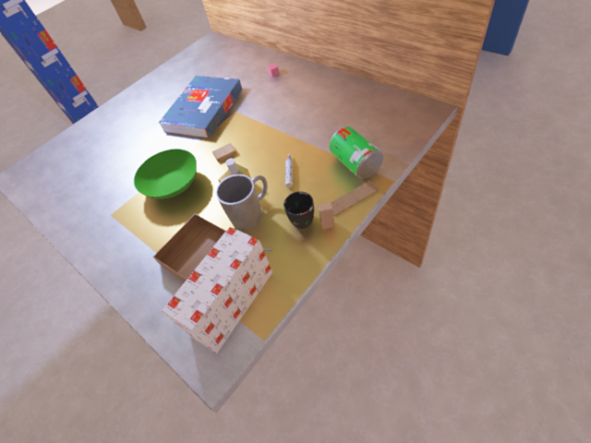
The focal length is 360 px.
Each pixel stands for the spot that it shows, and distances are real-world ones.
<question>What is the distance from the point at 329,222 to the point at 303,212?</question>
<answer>around 2.8in</answer>
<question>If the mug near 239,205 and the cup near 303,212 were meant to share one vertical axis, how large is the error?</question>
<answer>around 5.0in</answer>
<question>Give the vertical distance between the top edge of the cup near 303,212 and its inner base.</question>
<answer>around 2.2in</answer>
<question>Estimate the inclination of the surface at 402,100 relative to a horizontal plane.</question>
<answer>around 0°</answer>
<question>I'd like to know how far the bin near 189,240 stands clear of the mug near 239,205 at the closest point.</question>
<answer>around 1.0in</answer>
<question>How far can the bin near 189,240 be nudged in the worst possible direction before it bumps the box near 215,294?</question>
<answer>around 1.7in</answer>
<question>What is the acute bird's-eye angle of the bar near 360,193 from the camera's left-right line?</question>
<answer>around 31°</answer>
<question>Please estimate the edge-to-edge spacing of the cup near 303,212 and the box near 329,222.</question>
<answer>around 0.4in</answer>
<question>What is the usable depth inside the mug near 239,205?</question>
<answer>around 3.7in</answer>
